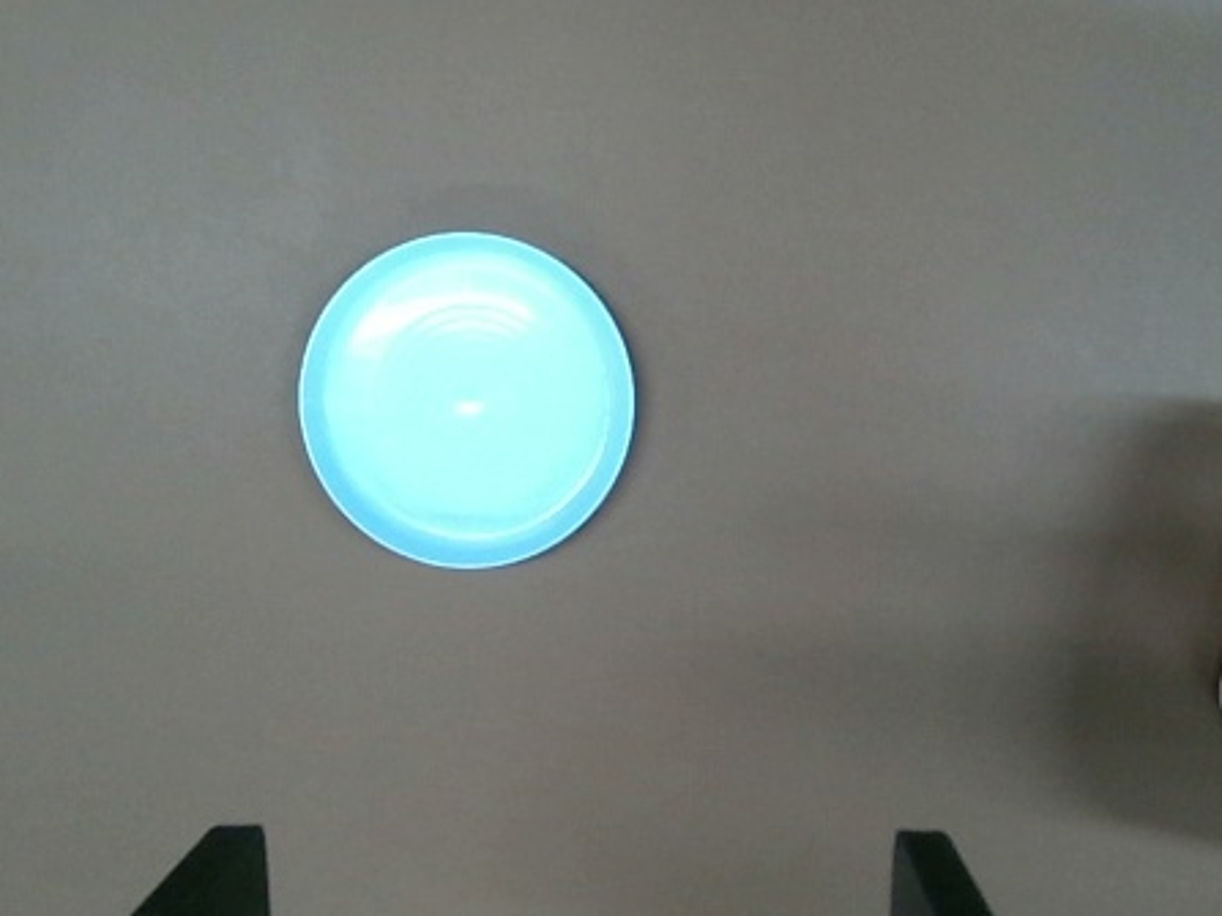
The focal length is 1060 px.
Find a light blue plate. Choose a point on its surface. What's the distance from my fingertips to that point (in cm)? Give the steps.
Where the fingertips would meet: pixel (579, 890), depth ~ 16.4 cm
Light blue plate: pixel (463, 384), depth ~ 59.7 cm
Forward = object depth - fingertip depth = 59.7 - 16.4 = 43.3 cm
Right of the fingertips ~ -9.2 cm
Down from the fingertips ~ -12.2 cm
Distance = sqrt(forward**2 + right**2 + down**2) = sqrt(43.3**2 + (-9.2)**2 + (-12.2)**2) = 45.9 cm
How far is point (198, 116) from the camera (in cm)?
58.8
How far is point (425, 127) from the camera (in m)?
0.590
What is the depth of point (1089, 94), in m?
0.591
